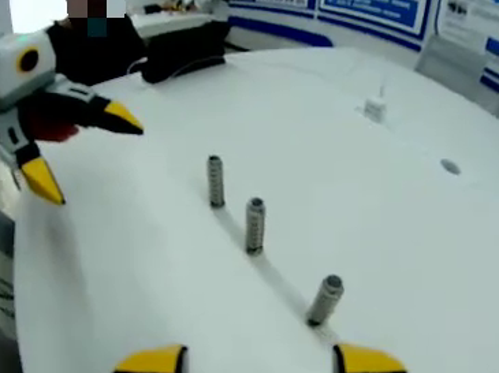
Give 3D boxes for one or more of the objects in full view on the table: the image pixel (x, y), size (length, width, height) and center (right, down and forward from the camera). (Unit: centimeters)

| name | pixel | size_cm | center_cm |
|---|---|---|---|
| metal threaded cylinder | [331, 290] | [1.6, 1.2, 5.5] | [5.2, 8.3, 18.5] |
| metal threaded cylinder | [254, 208] | [1.5, 1.2, 5.7] | [0.3, 3.6, 23.8] |

